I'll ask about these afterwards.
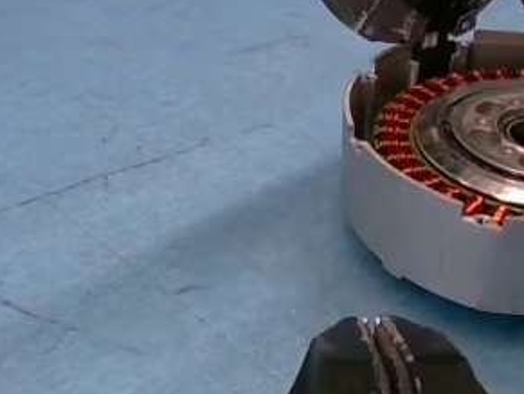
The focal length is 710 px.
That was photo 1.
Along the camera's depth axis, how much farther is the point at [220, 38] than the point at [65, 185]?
7.9 cm
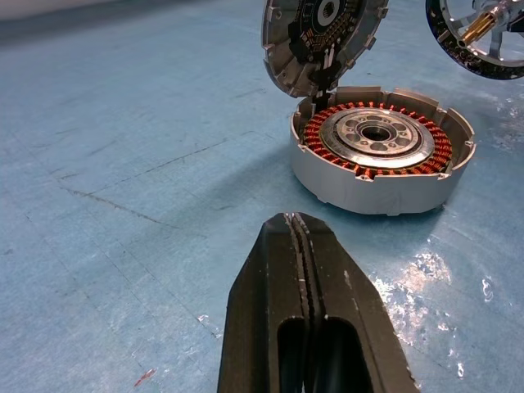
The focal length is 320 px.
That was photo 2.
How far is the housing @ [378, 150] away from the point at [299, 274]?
11.5 cm
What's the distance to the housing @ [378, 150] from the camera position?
16.4 cm
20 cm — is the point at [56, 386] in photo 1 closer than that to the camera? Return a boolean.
True
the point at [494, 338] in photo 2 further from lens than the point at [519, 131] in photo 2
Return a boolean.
False
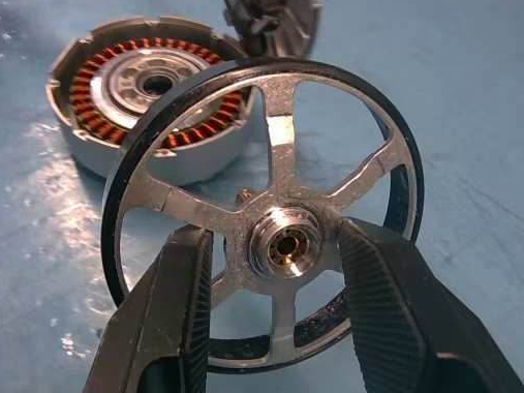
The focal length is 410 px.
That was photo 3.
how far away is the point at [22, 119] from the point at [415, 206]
19.3 cm
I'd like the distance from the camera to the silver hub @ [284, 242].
10.1 cm
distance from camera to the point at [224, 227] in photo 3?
9.5 cm
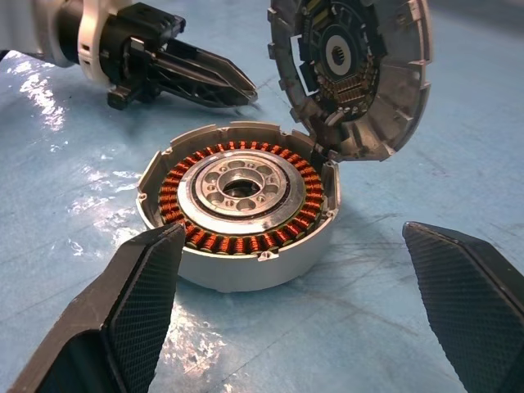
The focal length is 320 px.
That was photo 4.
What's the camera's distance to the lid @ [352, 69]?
12.9 cm
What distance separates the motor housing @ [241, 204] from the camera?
15.2 cm
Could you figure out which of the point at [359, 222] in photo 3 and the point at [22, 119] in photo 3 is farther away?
The point at [22, 119] in photo 3
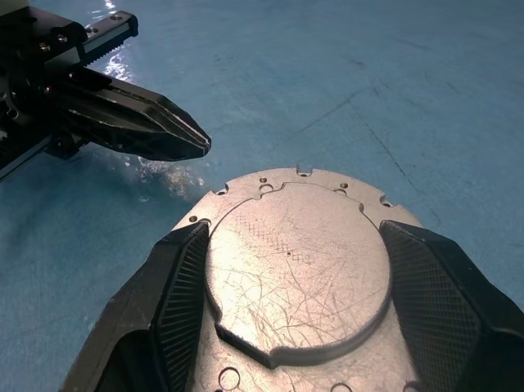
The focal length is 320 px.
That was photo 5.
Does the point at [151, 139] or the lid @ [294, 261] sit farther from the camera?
The point at [151, 139]
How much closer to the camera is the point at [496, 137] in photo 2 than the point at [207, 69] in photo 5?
5.6 cm
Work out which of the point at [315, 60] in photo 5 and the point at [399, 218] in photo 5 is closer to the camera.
The point at [399, 218] in photo 5
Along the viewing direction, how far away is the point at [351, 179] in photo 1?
16.4 cm
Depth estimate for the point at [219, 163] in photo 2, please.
20.2 cm
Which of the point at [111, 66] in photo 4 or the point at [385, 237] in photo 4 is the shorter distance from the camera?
The point at [385, 237] in photo 4
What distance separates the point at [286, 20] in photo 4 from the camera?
14.9 cm
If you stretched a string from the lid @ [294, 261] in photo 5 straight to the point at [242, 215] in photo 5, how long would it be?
2.5 cm
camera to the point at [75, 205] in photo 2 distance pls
17.7 cm
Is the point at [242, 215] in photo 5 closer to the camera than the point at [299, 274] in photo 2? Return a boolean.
False
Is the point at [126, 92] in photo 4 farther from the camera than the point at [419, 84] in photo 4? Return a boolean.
True
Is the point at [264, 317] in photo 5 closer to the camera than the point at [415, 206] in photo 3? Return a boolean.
True
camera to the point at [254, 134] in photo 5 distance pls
21.5 cm
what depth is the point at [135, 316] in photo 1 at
15.8 cm
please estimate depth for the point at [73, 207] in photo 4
18.5 cm
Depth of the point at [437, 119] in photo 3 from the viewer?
24.8 cm
